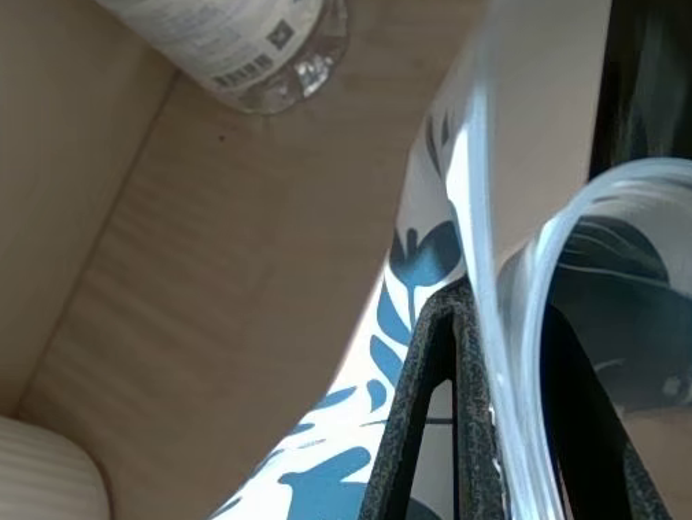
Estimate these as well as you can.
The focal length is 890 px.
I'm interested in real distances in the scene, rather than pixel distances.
Query: If I drew a straight line from the point at column 103, row 233 to the point at column 287, row 47, how long would it be?
Result: Around 12.4 cm.
Query: how far apart the point at column 332, row 132 and the point at column 137, row 142
Result: I get 10.2 cm.
Query: closer one? the point at column 350, row 187 / the point at column 178, row 155
Result: Should be the point at column 350, row 187.
Query: Can you tell how far the point at column 137, row 142 is from the camera?
Result: Depth: 40.8 cm.
Query: Out of the point at column 103, row 233 and the point at column 287, row 47, which one is the farther away?
Result: It would be the point at column 103, row 233.
Query: depth of the point at column 332, row 132
Result: I'd say 35.5 cm.
Query: What's the depth to the point at column 211, row 148?
Result: Depth: 38.7 cm.
